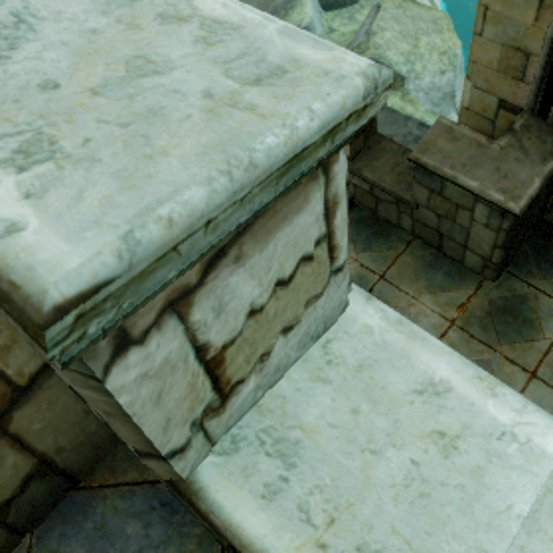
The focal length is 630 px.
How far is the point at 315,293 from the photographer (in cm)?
142

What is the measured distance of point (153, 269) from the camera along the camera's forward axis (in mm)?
797

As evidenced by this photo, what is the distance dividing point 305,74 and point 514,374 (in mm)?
6837

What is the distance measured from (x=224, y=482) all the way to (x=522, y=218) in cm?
623

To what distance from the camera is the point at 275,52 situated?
102cm

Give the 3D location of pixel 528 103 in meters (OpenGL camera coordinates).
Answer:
(2.79, 1.94, -6.84)

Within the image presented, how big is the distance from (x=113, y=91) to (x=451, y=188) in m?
6.40

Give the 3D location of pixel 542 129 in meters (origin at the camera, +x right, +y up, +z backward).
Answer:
(2.93, 1.65, -6.84)

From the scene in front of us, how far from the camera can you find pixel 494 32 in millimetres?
6456

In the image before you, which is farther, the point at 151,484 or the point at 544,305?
the point at 544,305

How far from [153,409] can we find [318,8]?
2754 cm

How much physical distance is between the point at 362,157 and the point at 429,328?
7.44 feet

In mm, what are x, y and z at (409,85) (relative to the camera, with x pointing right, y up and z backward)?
(4655, 6736, -21417)

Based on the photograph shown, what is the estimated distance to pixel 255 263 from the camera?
1.11 m

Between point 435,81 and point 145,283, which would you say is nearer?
point 145,283

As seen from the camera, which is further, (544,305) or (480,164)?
(544,305)

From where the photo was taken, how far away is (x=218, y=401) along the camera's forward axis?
1336 mm

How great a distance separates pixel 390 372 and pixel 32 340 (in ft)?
3.26

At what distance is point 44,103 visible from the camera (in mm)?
918

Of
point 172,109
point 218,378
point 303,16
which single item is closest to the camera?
point 172,109

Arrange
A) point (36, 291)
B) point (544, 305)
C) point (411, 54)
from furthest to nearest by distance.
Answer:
point (411, 54)
point (544, 305)
point (36, 291)

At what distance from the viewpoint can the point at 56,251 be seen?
0.74 metres

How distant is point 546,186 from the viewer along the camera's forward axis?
701 centimetres
